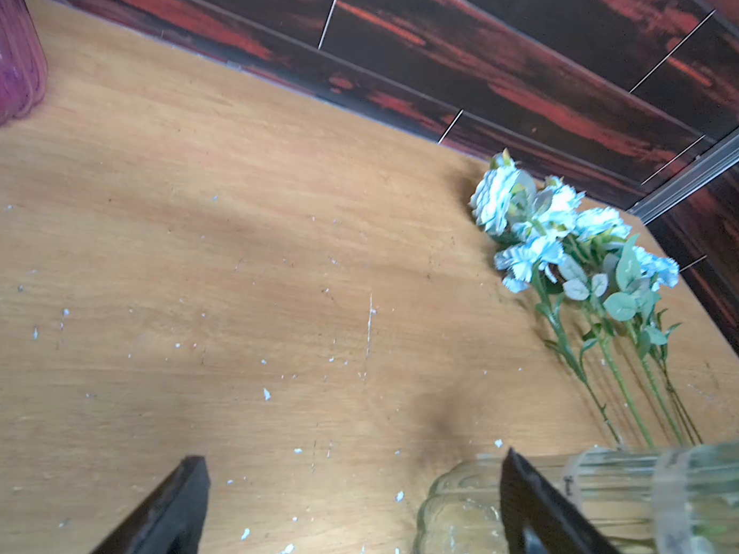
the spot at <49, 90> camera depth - 277 millimetres
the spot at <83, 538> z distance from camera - 159 millimetres
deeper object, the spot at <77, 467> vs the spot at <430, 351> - the spot at <430, 351>
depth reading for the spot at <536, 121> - 565 millimetres
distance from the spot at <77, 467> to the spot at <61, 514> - 18 millimetres
